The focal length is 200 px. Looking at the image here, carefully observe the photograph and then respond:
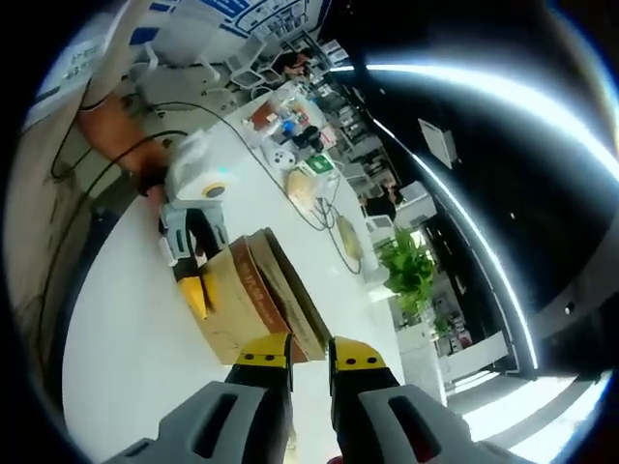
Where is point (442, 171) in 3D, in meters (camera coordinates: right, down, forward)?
(2.917, -1.565, 4.037)

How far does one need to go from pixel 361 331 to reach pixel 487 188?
3543mm

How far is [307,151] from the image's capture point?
2.568 ft

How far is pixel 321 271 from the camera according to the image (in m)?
0.600

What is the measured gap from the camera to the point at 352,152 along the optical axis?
19.715 ft

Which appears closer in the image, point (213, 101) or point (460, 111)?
point (213, 101)

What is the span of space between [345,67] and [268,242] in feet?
21.891

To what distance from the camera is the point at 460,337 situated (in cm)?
440.3

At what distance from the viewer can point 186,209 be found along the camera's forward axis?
207 mm

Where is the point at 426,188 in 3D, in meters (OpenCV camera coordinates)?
(3.051, -1.392, 5.170)

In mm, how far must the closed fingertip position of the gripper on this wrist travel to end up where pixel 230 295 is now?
110

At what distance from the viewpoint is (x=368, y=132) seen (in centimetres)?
566.1

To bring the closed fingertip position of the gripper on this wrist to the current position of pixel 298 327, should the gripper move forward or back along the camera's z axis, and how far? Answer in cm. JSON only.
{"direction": "forward", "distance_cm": 2.9}

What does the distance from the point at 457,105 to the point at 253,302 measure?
3.607m

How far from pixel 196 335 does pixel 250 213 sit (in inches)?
11.37

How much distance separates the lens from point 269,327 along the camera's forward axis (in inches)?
6.61

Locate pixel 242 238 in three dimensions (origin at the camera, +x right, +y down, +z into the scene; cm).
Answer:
(-6.5, 0.0, 16.7)

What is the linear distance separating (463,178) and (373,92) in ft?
11.958

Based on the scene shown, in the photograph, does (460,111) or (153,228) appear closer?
(153,228)

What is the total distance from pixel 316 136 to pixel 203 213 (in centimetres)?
87.5

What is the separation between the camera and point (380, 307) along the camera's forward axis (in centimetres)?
97.9

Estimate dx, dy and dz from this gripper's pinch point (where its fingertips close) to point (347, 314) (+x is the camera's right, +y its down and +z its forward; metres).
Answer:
(0.082, 0.188, 0.492)

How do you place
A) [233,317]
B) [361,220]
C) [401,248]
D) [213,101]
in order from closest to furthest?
[233,317] → [401,248] → [361,220] → [213,101]

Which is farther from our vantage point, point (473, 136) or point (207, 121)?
point (473, 136)

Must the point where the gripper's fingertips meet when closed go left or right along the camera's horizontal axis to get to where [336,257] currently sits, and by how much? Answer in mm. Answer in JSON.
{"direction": "right", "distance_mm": 53}

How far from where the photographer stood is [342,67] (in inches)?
174.83

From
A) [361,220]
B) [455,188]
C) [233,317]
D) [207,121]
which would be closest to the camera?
[233,317]
